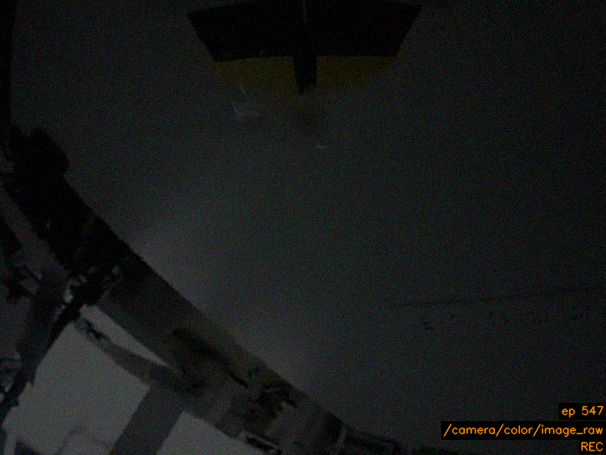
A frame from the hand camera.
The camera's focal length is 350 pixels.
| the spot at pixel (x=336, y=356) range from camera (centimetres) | 53.9 |
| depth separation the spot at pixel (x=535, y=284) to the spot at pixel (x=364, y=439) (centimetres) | 236.7 |
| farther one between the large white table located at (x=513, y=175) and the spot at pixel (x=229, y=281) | spot at pixel (x=229, y=281) |
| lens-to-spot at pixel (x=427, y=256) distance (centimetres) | 28.7 |
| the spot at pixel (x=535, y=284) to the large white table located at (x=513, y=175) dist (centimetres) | 11.2 |
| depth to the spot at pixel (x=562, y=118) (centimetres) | 15.4 |
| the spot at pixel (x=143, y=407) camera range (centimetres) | 392.3 |
